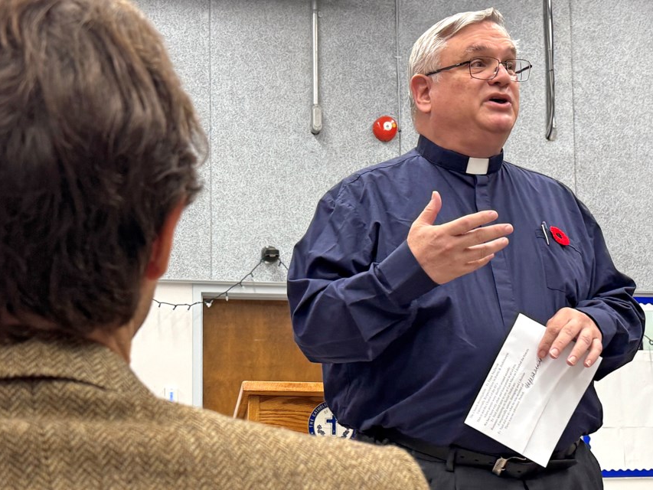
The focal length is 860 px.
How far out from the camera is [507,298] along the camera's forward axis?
1.76 m

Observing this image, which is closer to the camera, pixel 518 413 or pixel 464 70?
pixel 518 413

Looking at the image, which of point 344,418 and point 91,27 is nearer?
point 91,27

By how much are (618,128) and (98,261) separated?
209 inches

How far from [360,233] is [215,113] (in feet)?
11.2

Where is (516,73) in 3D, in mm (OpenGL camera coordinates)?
(480, 433, -2178)

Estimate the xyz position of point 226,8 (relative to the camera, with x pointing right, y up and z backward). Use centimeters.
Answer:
(-60, 141, -513)

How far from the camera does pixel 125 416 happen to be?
0.61 meters

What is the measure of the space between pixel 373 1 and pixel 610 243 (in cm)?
210

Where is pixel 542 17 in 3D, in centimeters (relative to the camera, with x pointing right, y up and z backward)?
(137, 144, -548)

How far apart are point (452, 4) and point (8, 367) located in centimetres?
516

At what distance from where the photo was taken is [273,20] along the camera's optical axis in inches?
204

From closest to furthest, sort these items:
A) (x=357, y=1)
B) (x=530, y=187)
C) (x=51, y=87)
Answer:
(x=51, y=87) → (x=530, y=187) → (x=357, y=1)

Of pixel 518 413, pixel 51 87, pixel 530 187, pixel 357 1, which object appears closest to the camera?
pixel 51 87

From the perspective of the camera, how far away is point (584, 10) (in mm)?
5585

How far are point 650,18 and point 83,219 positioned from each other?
5721 millimetres

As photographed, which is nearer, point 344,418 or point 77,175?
point 77,175

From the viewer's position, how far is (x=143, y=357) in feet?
15.3

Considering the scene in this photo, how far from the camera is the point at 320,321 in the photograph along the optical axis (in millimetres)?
1665

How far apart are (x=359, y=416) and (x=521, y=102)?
13.4 feet

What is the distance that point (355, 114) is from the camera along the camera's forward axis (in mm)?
5191

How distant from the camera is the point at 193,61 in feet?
16.6

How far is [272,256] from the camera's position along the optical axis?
4906 millimetres
